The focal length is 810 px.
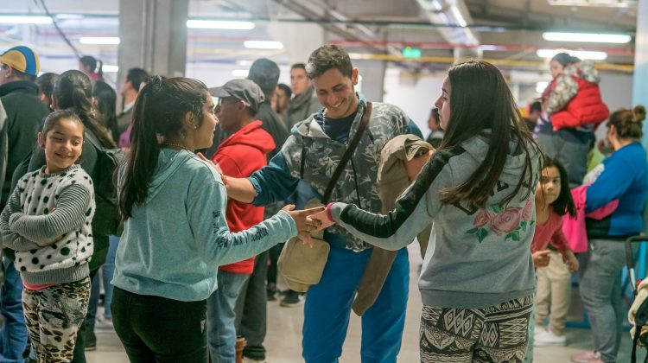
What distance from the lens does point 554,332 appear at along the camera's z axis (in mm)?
5578

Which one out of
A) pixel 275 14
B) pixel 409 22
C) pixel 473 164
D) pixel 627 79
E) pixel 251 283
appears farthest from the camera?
pixel 627 79

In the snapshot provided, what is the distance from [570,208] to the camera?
415 centimetres

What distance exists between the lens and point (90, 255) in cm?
328

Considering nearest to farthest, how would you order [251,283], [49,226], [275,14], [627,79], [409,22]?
[49,226] < [251,283] < [275,14] < [409,22] < [627,79]

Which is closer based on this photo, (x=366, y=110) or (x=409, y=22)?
(x=366, y=110)

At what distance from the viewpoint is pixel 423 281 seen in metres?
2.43

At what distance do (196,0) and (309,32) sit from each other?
5.66 metres

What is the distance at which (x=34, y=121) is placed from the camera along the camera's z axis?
407 cm

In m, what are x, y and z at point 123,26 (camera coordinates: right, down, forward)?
(-1.87, -1.44, 7.59)

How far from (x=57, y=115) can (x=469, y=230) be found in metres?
1.83

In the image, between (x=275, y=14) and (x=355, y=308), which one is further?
(x=275, y=14)

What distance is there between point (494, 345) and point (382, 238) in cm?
44

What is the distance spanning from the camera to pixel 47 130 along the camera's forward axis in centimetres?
328

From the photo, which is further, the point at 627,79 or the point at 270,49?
the point at 627,79

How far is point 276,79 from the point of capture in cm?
514

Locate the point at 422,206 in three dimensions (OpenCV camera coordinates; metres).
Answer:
(0.28, 0.07, 2.33)

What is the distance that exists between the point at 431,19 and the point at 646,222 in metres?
8.86

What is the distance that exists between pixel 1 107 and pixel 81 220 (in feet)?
1.86

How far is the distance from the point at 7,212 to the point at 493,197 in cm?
197

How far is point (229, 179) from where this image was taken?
309 centimetres

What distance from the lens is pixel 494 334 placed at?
7.73 feet

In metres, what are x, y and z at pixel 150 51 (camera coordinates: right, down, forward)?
(-1.62, -1.22, 7.63)
